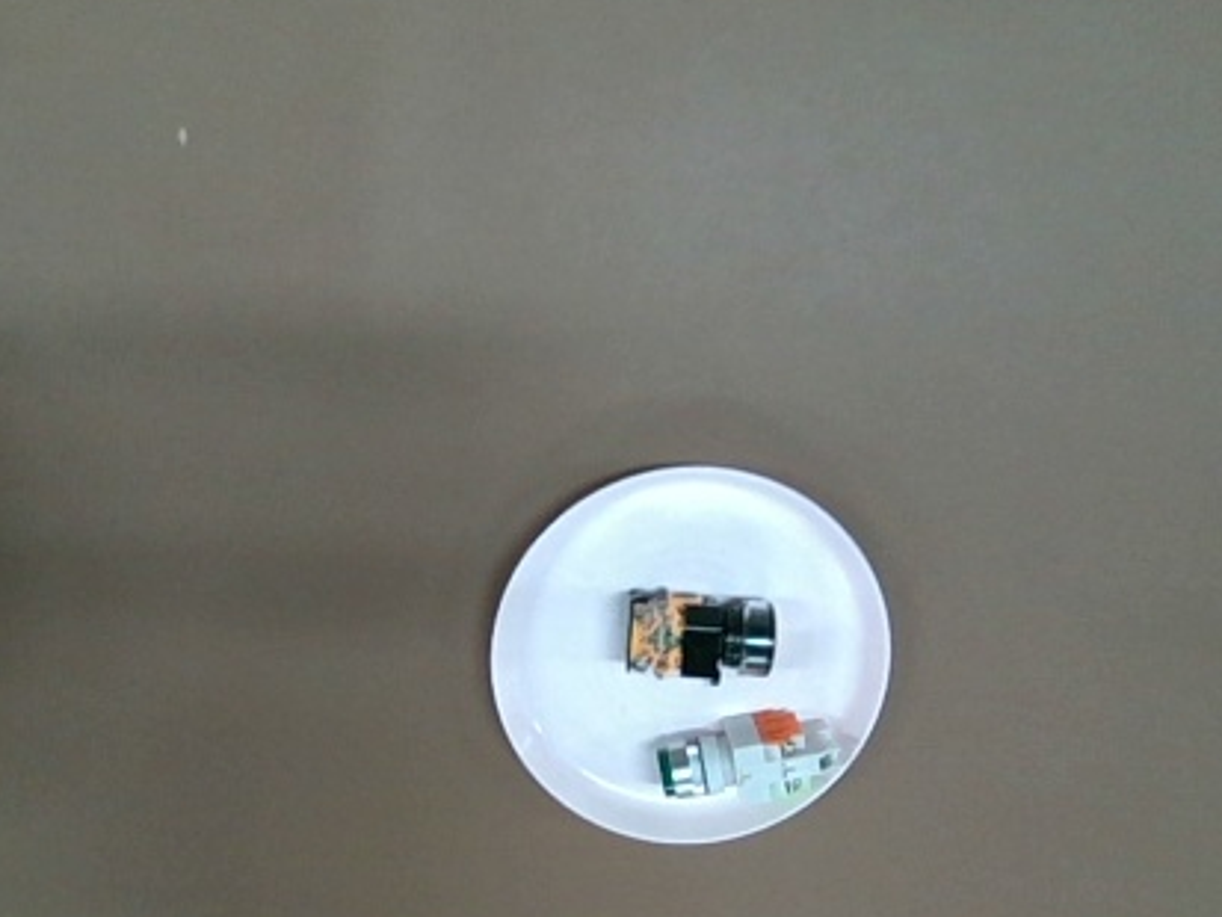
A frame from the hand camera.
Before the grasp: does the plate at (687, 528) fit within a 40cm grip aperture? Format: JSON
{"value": true}
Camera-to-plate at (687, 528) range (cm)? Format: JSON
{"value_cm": 52.4}
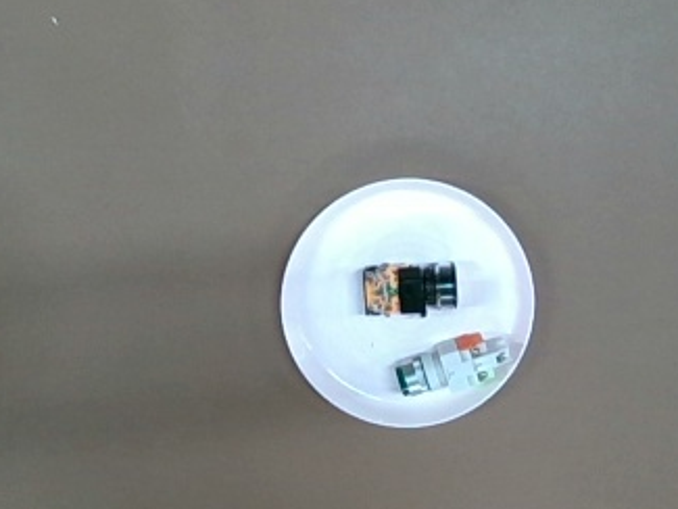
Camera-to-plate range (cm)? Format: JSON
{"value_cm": 58.7}
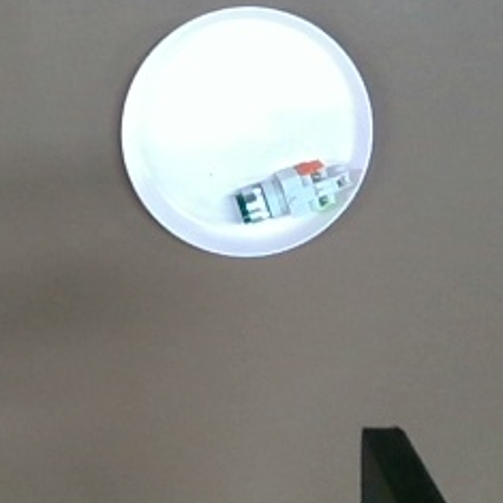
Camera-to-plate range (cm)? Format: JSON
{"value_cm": 61.6}
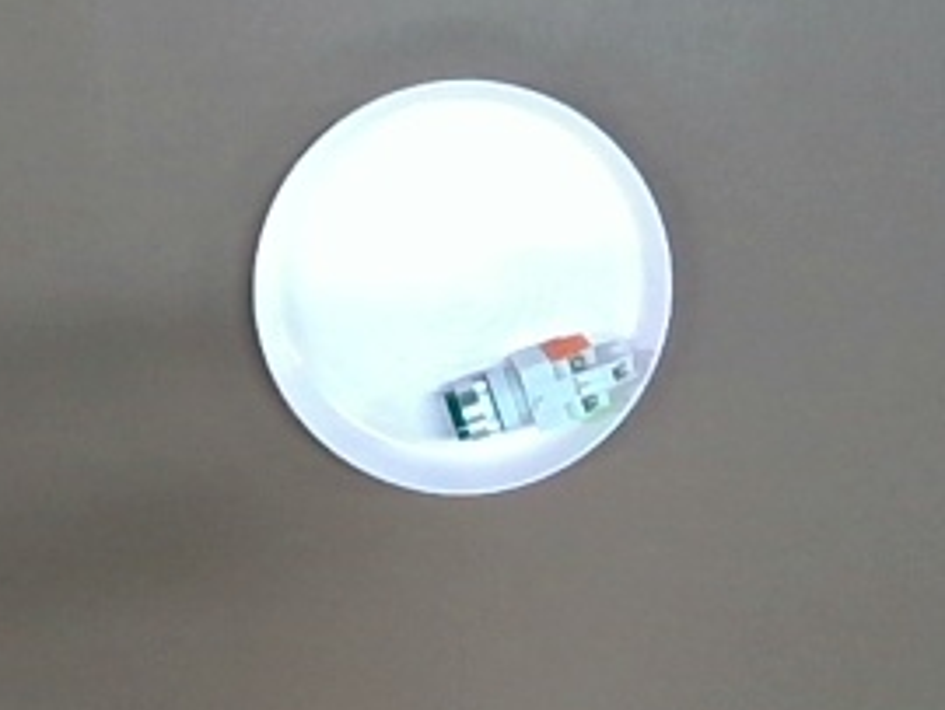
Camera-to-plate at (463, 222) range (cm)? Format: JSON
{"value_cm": 60.5}
